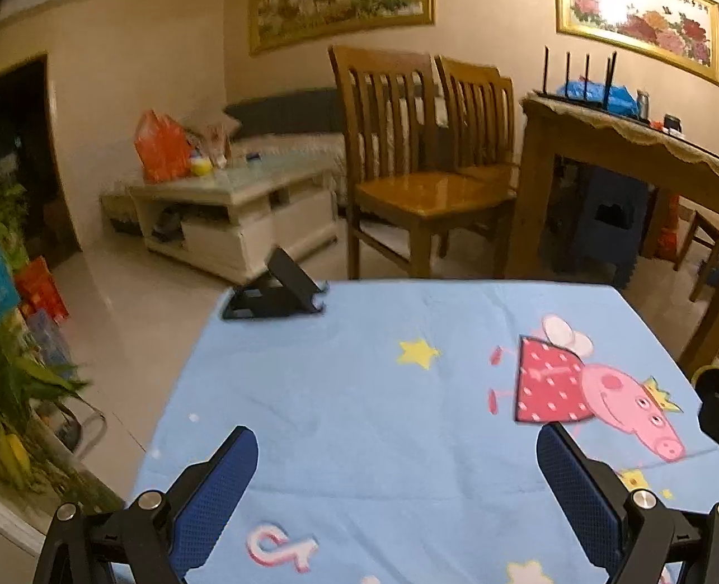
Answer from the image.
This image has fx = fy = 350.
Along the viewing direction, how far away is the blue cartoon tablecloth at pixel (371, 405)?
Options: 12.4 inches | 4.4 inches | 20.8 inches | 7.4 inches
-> 12.4 inches
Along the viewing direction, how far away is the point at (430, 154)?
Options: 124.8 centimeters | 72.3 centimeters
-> 124.8 centimeters
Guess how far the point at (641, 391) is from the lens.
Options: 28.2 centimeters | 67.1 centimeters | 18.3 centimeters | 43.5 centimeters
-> 28.2 centimeters
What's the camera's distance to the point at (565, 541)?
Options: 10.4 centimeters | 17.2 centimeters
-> 17.2 centimeters
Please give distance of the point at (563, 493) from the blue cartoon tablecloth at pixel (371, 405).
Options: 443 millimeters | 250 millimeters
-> 250 millimeters
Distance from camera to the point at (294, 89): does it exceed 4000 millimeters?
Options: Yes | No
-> No
